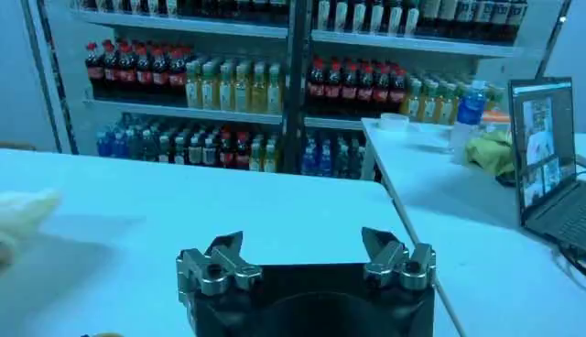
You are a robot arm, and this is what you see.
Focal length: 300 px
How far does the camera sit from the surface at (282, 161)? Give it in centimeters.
128.6 centimeters

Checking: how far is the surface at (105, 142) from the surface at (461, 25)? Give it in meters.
1.480 meters

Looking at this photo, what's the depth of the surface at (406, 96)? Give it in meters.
1.202 meters

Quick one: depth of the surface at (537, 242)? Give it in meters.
0.442 meters

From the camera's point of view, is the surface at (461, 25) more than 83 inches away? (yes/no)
no

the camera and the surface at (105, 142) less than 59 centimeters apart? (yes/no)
no

